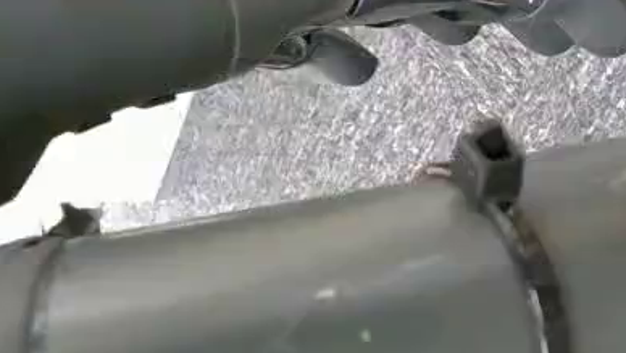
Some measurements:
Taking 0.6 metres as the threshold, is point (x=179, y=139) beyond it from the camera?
yes
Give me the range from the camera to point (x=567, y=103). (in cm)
65.7 centimetres from the camera.
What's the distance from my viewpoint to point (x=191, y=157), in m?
1.295 metres.
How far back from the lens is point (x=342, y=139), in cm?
94.6 centimetres.
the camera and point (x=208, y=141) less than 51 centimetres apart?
no
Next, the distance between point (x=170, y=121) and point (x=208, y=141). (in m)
Estimated: 0.111 metres.
